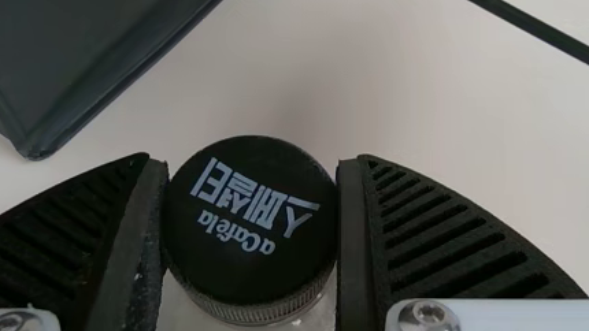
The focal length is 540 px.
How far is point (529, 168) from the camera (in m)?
0.33
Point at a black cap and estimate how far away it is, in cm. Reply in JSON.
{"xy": [249, 209], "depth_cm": 11.5}
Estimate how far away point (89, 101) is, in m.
0.31
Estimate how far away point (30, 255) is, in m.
0.09
